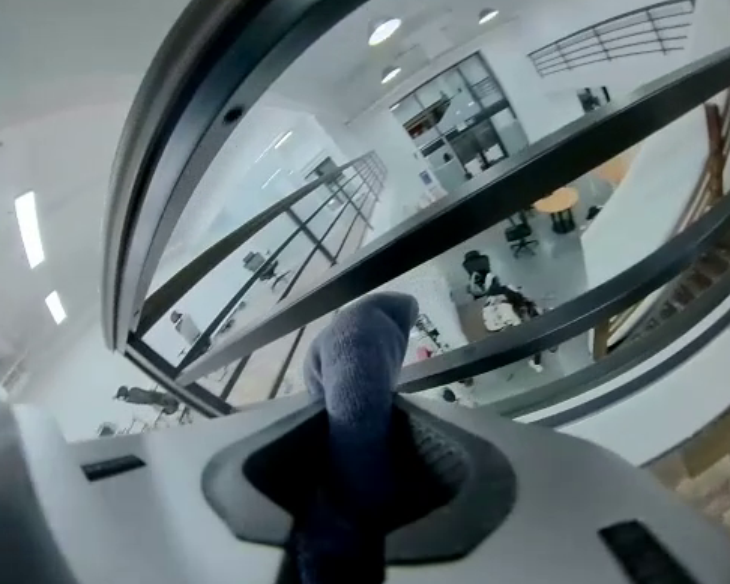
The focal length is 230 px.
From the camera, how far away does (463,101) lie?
5.732 m

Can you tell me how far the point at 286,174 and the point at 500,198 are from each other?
18.911 ft

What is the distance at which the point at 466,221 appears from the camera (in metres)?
0.179

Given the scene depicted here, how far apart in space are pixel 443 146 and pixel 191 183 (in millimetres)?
8605

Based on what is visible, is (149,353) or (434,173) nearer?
(149,353)

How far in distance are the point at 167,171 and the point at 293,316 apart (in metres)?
0.213

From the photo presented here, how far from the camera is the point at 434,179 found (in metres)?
7.245

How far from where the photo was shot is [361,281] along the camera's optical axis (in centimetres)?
23.2

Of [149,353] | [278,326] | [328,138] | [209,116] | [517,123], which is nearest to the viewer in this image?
[209,116]

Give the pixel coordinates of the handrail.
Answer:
(257,47)

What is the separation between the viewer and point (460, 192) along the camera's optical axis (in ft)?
0.584

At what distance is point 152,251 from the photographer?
23.7 centimetres

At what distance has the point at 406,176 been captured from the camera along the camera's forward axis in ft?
23.832

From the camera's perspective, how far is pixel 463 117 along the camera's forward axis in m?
6.049

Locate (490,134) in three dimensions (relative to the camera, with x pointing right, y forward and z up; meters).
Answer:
(4.271, 6.143, 5.262)

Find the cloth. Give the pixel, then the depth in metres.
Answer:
[358, 355], 0.107 metres

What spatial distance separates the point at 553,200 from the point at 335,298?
6.123 metres

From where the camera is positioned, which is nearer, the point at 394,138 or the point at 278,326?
the point at 278,326

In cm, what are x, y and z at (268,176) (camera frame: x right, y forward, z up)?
(-235.3, 487.5, 281.8)
